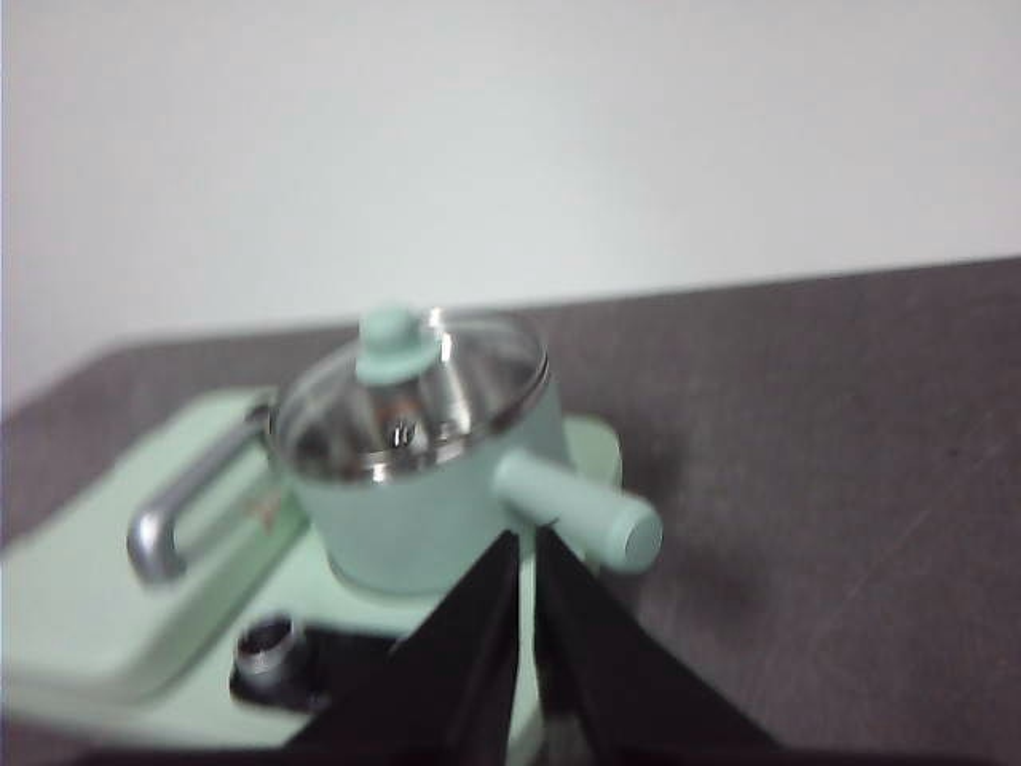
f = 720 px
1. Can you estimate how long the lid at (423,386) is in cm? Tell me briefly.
Best guess, 15.5 cm.
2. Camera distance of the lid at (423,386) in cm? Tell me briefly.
Close to 36.8 cm.
